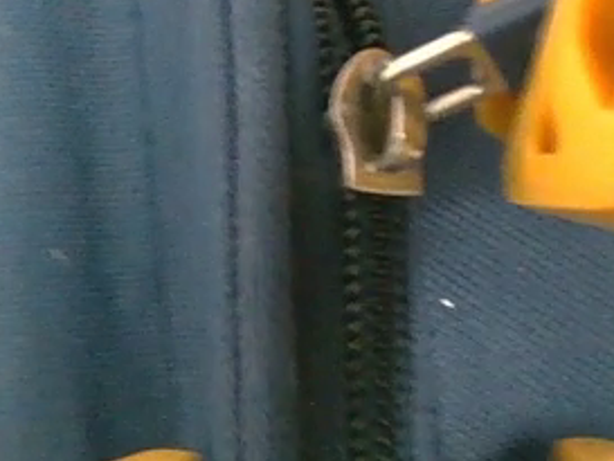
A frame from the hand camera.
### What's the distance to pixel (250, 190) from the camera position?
around 83 millimeters

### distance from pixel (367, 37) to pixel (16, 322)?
around 51 millimeters

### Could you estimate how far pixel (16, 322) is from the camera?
around 103 millimeters

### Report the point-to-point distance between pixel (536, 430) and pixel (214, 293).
around 39 millimeters

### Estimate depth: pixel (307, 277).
around 87 millimeters

